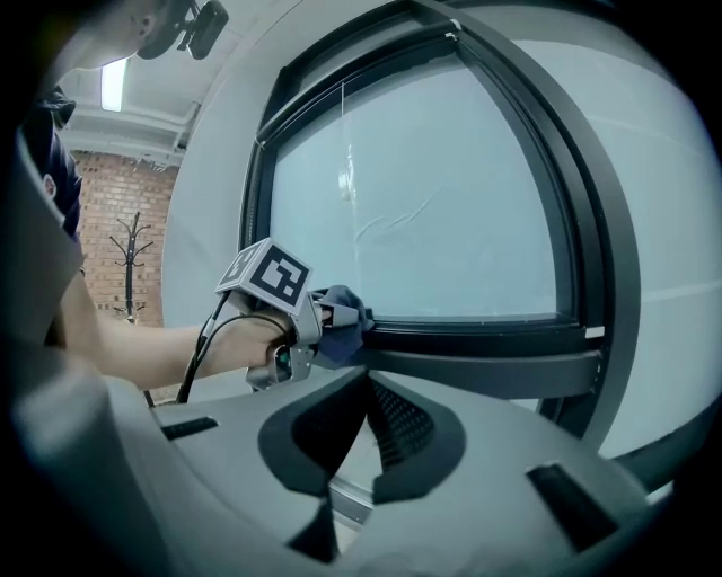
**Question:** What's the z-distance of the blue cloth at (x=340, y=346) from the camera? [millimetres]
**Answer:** Around 242 mm

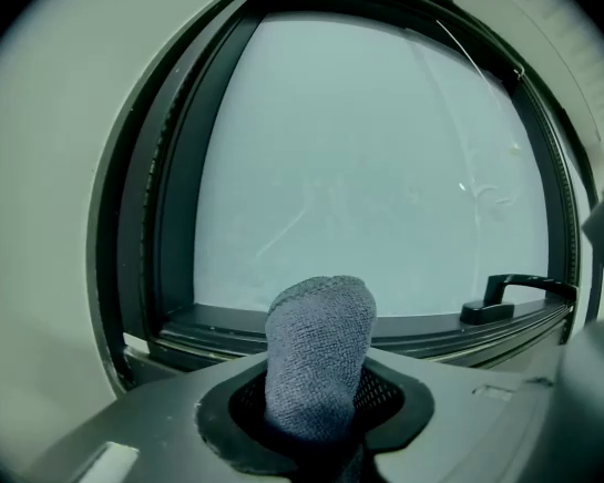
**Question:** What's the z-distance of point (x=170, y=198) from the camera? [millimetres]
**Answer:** Around 140 mm

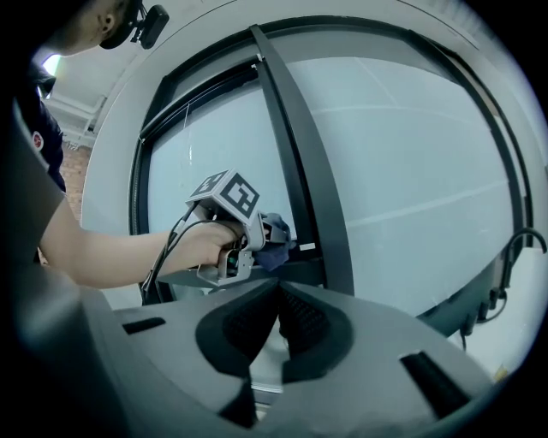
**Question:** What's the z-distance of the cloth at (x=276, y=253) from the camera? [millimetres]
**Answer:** Around 244 mm

